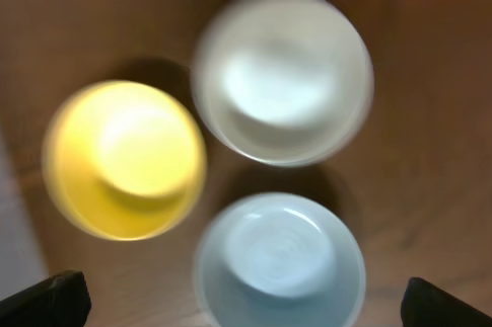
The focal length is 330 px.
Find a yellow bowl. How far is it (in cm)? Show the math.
Position in the image: (125, 147)
Edge pixels: (124, 81), (124, 239)
Apparent size = 239 - 81 = 158 px
Actual size ≈ 12.6 cm
Distance from the camera = focal length * actual size / apparent size = 330 * 12.6 / 158 = 26.3 cm
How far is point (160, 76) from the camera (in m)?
0.286
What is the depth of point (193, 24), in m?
0.281
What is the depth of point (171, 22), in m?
0.283
